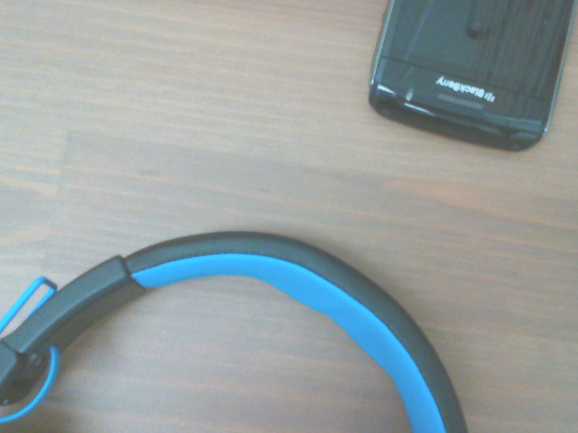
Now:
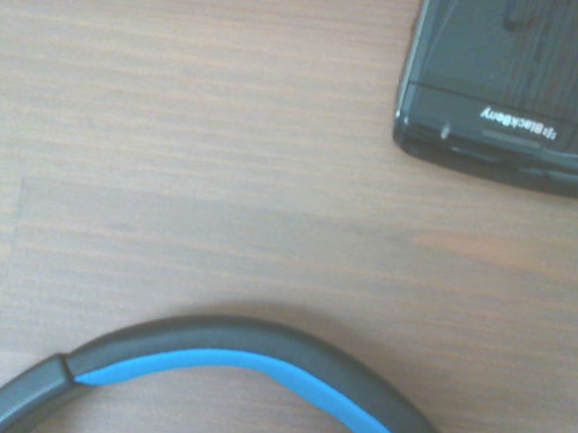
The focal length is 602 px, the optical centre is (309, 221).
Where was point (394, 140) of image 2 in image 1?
[370, 104]
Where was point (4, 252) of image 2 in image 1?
[52, 192]
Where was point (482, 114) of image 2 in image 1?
[438, 82]
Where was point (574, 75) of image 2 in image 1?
[509, 52]
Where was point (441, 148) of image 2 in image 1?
[406, 110]
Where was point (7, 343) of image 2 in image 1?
[53, 266]
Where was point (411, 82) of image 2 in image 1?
[382, 56]
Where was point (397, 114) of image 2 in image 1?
[372, 82]
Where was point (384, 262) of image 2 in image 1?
[362, 202]
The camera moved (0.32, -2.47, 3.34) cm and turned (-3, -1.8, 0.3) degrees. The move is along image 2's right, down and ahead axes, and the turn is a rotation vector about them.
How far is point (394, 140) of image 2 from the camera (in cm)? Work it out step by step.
Match in image 1: (370, 104)
Lens distortion: small
With the camera's turn undone = (370, 104) rotated by (3, 1.8, -0.3) degrees = (389, 70)
Parallax in y = 70 - 140 = -70 px
Pixels from centre = 70 - 221 = -151 px
Depth = (focal length · move down - pixels from centre · move ahead) / parallax = (602 · (-2.47) - (-151) · 3.34) / (-70) = (-1486.94 - (-504.34)) / (-70) = -982.6 / (-70) = 14.0 cm
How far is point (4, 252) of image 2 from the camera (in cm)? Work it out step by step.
Match in image 1: (52, 192)
Lens distortion: small
With the camera's turn undone = (52, 192) rotated by (3, 1.8, -0.3) degrees = (73, 162)
Parallax in y = 162 - 252 = -90 px
Pixels from centre = 162 - 221 = -59 px
Depth = (focal length · move down - pixels from centre · move ahead) / parallax = (602 · (-2.47) - (-59) · 3.34) / (-90) = (-1486.94 - (-197.06)) / (-90) = -1289.88 / (-90) = 14.3 cm
